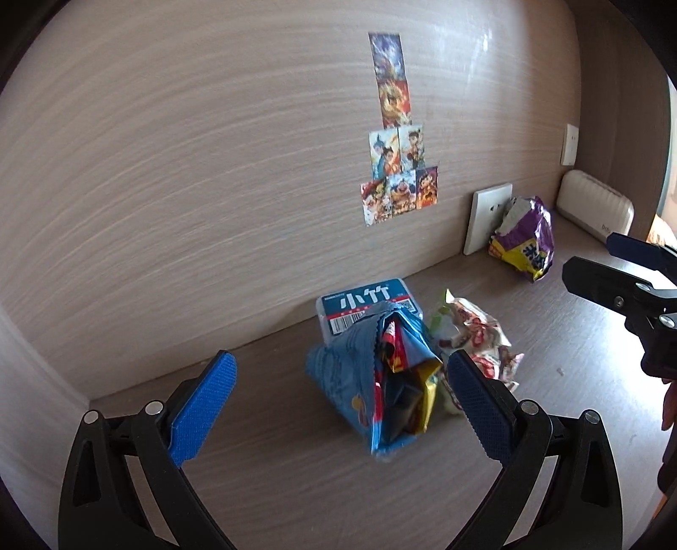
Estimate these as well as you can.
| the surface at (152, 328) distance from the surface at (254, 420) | 113 millimeters |
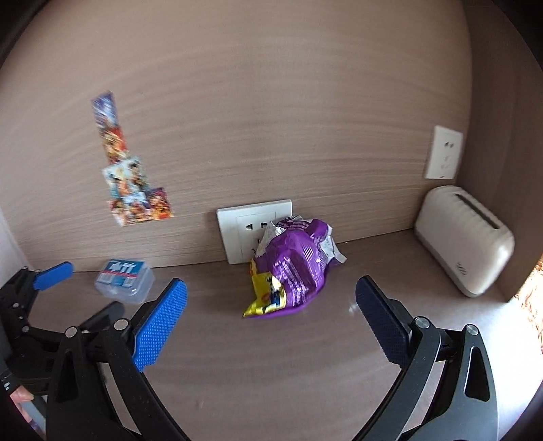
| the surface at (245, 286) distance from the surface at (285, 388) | 122 millimeters |
